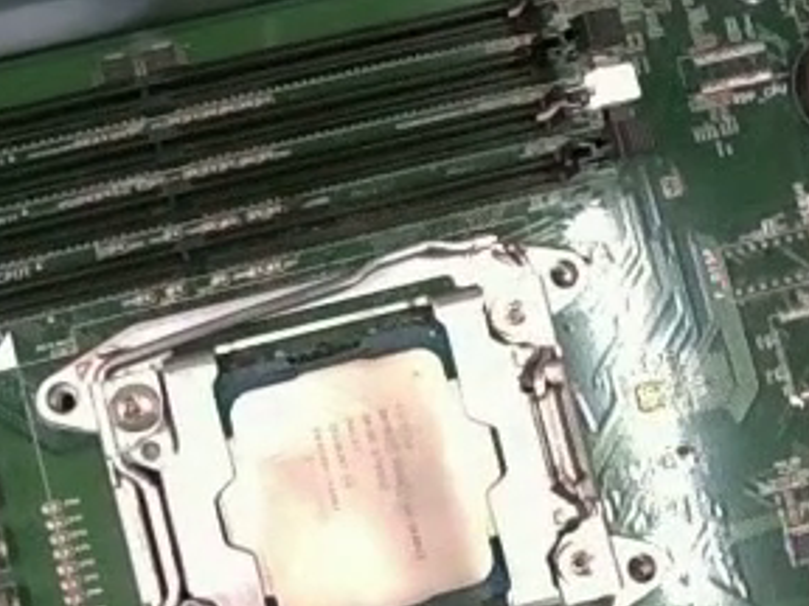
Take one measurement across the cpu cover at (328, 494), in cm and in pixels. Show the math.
Real size ~ 8.3 cm
Endpoints: (131, 548), (581, 426)
Size in the image = sqrt((581 - 131)**2 + (548 - 426)**2) = 466 px
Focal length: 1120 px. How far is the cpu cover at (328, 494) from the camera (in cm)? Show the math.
Depth = focal length * real size / size in the image = 1120 * 8.3 / 466 = 19.9 cm
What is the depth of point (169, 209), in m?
0.199
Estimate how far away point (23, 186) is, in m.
0.198
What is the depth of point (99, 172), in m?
0.200
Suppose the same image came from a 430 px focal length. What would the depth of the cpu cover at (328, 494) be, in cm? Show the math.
Depth = focal length * real size / size in the image = 430 * 8.3 / 466 = 7.7 cm
